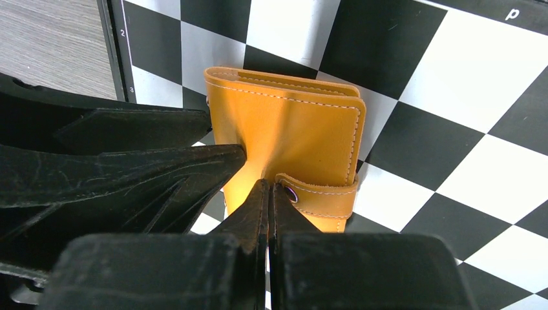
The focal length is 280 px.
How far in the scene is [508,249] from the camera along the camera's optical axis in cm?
13.3

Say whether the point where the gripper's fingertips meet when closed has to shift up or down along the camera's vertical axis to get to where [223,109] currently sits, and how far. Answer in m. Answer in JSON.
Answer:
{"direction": "up", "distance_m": 0.039}

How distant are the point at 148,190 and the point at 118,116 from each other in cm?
3.8

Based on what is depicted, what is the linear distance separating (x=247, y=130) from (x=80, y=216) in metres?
0.073

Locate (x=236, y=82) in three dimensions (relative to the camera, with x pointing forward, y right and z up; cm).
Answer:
(12.3, -1.7, 3.2)

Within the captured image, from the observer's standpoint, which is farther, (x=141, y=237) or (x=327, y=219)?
(x=327, y=219)

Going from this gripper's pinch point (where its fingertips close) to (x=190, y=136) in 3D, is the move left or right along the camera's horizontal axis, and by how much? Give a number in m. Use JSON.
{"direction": "left", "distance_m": 0.044}

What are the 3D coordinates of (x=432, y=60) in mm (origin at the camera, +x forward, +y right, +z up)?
(101, 57, 35)

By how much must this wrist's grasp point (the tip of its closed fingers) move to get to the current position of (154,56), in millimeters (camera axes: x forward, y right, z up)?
(2, -63, 71)

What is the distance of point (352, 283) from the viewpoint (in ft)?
0.102

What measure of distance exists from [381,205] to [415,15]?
0.303 feet

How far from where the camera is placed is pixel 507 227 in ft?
0.416

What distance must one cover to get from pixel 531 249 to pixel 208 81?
0.170m

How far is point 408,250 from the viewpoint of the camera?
0.110 feet

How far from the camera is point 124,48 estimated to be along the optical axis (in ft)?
0.516

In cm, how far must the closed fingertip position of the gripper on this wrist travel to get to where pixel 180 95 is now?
7.4

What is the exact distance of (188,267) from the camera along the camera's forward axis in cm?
3.2

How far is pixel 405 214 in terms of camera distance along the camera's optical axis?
14.6 cm

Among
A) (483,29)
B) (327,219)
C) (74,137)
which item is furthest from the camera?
(327,219)

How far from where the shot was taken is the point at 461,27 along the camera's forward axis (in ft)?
0.304

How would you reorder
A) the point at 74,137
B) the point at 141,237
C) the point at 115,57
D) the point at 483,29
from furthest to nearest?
the point at 115,57 → the point at 74,137 → the point at 483,29 → the point at 141,237

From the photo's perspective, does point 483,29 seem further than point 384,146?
No

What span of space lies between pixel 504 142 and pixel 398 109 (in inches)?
1.62

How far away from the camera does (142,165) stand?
0.321 ft

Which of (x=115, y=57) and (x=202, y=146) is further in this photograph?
(x=115, y=57)

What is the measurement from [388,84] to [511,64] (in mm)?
39

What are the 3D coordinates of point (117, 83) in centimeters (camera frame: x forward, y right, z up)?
(17.4, -10.0, 4.6)
